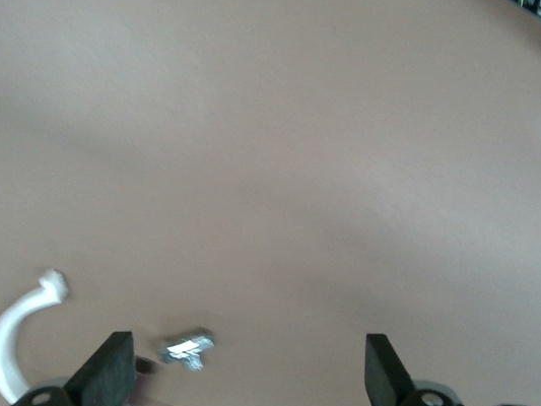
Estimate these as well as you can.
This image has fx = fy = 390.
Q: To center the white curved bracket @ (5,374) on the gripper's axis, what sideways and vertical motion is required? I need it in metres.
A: 0.291 metres to the left, 0.149 metres down.
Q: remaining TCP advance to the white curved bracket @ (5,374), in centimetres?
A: 26.0 centimetres.
